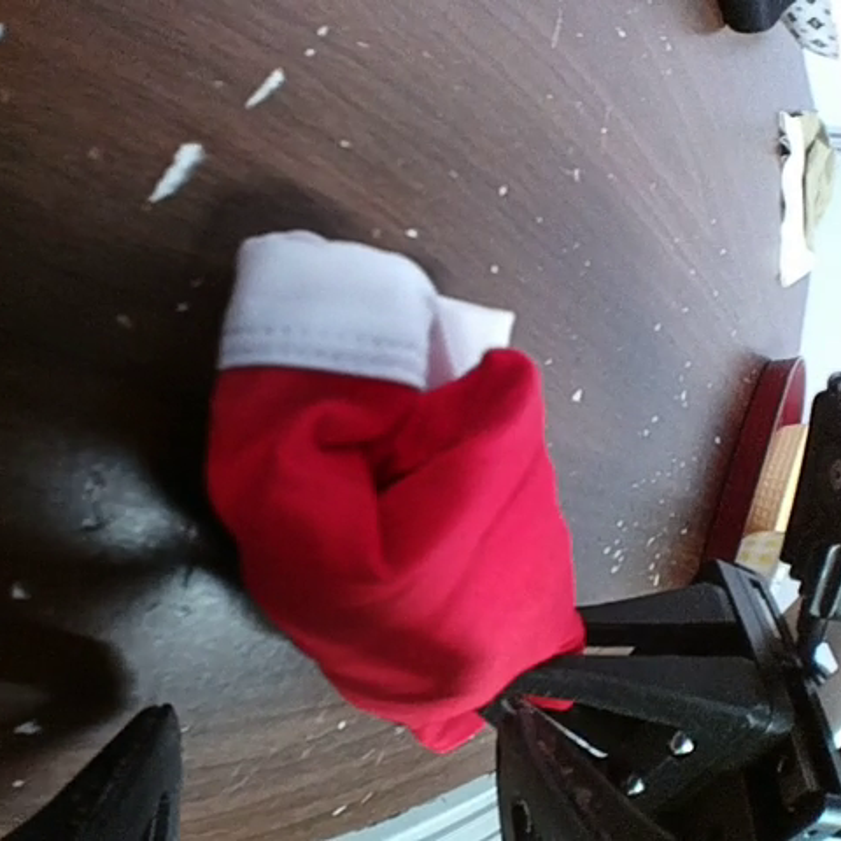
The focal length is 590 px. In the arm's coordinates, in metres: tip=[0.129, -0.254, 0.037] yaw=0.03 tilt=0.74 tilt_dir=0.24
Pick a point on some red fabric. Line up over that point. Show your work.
Red fabric: at (393, 515)
Spot straight below the gripper: (246, 657)
Gap right in the image ≈ 0.006 m
Gap up in the image ≈ 0.043 m
Image right, in the arm's axes = (cos(yaw), sin(yaw)) = (cos(0.03), sin(0.03)) = (1.000, 0.030)
Image up, in the arm's axes = (-sin(yaw), cos(yaw)) = (-0.030, 1.000)
Move = gap right * image right + gap up * image up = 0.006 * (1.000, 0.030) + 0.043 * (-0.030, 1.000) = (0.005, 0.043) m
New position = tip + move = (0.129, -0.254) + (0.005, 0.043) = (0.134, -0.211) m
Length of the move = sqrt(0.005^2 + 0.043^2) = 0.043 m
Lined up to begin with (within 0.02 m)? 0.043 >= 0.02, so no
